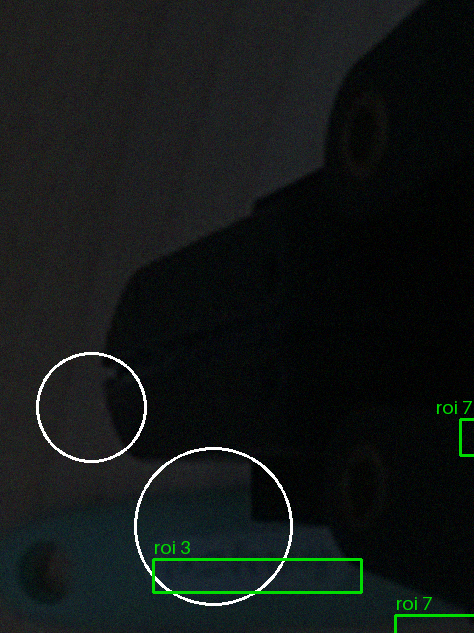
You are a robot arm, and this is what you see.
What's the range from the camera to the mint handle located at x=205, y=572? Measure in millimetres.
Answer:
124 millimetres
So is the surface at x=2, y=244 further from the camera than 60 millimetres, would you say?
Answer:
yes
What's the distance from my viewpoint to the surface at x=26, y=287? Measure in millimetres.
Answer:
142 millimetres
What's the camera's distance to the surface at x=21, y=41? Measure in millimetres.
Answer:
146 millimetres
